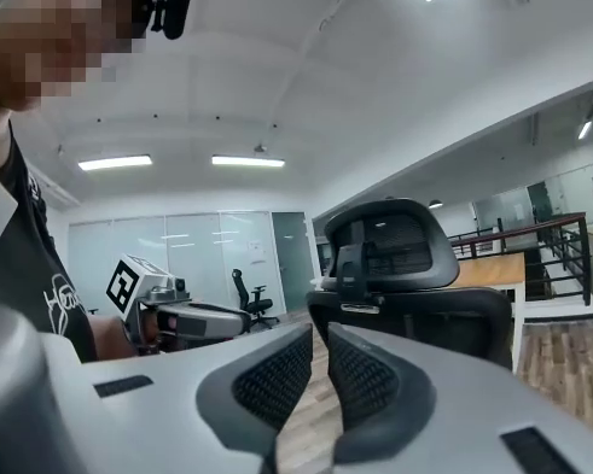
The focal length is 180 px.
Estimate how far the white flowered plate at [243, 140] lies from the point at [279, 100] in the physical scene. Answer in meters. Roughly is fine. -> Not visible
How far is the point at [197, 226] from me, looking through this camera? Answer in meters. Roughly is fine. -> 3.4
